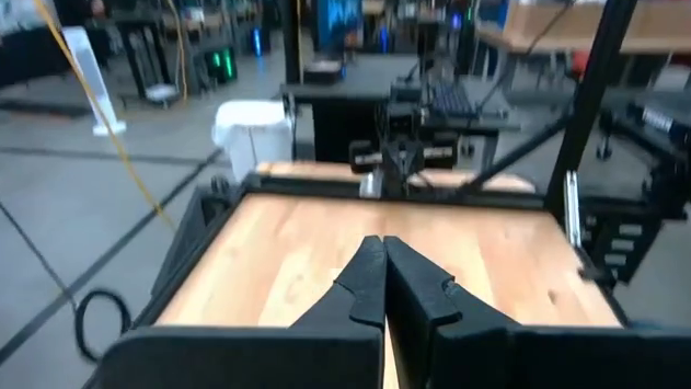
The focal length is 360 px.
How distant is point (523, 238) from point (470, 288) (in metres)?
0.20

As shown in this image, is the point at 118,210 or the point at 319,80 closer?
the point at 319,80

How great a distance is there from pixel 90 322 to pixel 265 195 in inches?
52.20

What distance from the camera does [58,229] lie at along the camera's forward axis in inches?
88.64

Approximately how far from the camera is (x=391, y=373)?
480 mm

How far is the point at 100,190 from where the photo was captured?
2659 mm

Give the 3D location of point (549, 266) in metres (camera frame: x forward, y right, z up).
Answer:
(0.652, 0.381, -0.135)

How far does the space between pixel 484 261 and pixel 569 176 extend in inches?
10.80

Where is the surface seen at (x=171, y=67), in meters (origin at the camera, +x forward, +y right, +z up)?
(4.310, -2.108, 1.537)

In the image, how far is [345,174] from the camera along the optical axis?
942mm

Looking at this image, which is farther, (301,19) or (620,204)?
(301,19)

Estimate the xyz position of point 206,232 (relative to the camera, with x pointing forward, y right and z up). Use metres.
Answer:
(0.730, -0.286, -0.079)

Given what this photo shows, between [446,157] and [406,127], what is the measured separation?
0.09m

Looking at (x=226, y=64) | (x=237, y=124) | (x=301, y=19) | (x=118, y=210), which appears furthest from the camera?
(x=226, y=64)

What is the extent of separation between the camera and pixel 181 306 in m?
0.59

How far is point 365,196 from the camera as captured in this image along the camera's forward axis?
85.1 cm

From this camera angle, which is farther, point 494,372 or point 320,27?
point 320,27

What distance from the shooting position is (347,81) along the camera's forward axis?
4.026ft

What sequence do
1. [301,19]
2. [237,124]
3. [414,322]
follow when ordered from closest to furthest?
[414,322] → [301,19] → [237,124]

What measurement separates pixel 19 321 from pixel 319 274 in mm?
1865

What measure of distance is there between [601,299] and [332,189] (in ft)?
1.90

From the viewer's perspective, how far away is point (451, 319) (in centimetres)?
6.0

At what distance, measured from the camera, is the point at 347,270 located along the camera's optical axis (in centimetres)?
8.2
